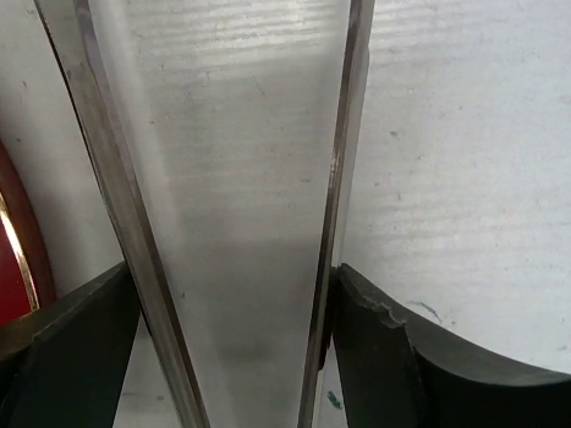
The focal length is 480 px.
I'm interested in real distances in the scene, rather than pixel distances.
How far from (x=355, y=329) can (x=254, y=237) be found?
1.91 inches

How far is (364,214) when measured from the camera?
15.0 centimetres

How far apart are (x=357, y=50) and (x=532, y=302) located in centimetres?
9.7

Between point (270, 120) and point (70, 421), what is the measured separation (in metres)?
0.094

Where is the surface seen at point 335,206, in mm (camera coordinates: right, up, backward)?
(15, 2, -149)

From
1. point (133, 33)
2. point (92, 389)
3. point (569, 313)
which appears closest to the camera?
point (92, 389)

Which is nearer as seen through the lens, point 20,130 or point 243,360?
point 20,130

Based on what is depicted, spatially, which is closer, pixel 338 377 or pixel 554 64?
pixel 554 64

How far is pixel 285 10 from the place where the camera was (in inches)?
5.29

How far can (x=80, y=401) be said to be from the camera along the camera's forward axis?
0.096 metres

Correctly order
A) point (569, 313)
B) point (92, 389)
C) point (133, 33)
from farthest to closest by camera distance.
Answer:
1. point (569, 313)
2. point (133, 33)
3. point (92, 389)

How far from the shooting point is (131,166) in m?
0.145

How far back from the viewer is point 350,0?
13.4 centimetres

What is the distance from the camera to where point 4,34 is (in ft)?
0.441

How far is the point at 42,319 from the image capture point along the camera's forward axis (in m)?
0.092

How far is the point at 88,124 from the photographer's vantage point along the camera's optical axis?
5.55 inches

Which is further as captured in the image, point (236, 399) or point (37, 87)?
point (236, 399)

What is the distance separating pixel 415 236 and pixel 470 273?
0.022 meters

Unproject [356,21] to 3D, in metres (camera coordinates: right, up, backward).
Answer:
(0.020, 0.054, -0.135)

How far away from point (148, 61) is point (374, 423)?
0.366 feet

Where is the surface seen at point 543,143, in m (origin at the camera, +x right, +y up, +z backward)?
(0.075, 0.021, -0.145)

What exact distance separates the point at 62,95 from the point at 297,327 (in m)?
0.103

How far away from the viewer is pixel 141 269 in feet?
0.495
